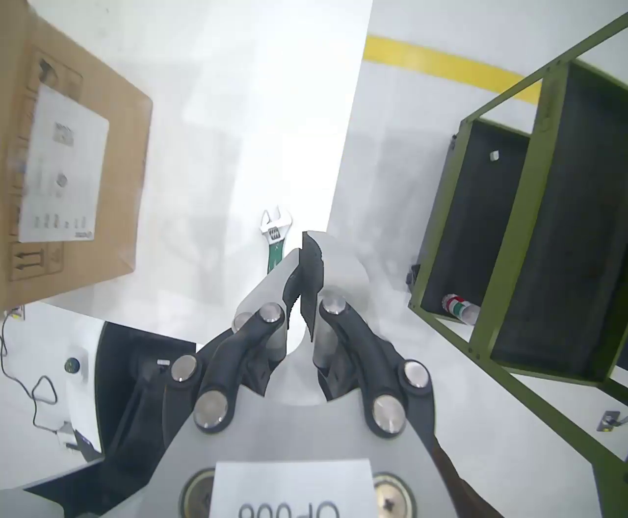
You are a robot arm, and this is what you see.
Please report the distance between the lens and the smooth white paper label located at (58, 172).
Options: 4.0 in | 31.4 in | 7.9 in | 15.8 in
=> 7.9 in
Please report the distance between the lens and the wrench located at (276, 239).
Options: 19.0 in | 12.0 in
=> 12.0 in
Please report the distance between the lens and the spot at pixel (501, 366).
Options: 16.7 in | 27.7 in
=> 16.7 in
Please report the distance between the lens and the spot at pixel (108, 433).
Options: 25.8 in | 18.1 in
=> 25.8 in
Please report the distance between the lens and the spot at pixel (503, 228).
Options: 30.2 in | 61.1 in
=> 30.2 in
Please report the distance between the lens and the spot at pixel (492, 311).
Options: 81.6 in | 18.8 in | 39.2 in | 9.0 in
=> 18.8 in
